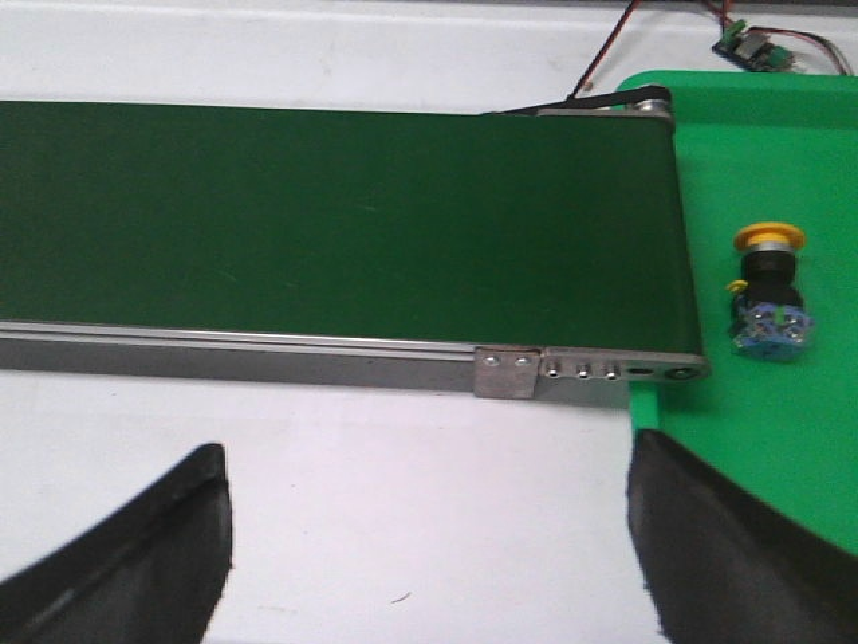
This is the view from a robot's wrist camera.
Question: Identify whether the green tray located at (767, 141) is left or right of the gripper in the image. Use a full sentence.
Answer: In the photo, the green tray located at (767, 141) is found to the right of the gripper.

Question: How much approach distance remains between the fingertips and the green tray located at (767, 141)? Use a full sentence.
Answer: The fingertips would draw level with the green tray located at (767, 141) after a forward move of 346 mm.

